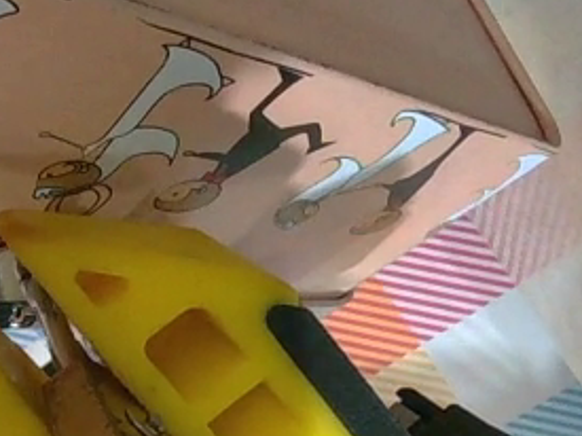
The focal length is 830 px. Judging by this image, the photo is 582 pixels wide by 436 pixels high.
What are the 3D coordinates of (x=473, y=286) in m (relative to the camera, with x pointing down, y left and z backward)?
(0.055, -0.141, -0.666)

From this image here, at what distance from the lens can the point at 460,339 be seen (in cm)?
66.4

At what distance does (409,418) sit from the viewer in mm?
171

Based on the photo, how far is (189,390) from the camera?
0.105 metres

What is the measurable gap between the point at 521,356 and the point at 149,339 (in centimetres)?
59.8

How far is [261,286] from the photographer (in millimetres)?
109

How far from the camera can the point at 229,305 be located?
10.7 cm

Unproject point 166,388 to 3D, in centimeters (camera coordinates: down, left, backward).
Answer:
(2.1, 1.6, -10.3)

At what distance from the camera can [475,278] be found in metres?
0.666

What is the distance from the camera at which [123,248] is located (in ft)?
0.347

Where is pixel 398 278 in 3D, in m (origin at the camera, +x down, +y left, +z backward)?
(0.049, -0.084, -0.669)

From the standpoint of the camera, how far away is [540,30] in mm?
263

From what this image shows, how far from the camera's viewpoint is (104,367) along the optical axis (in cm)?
10.7

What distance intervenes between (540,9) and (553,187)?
0.116 m
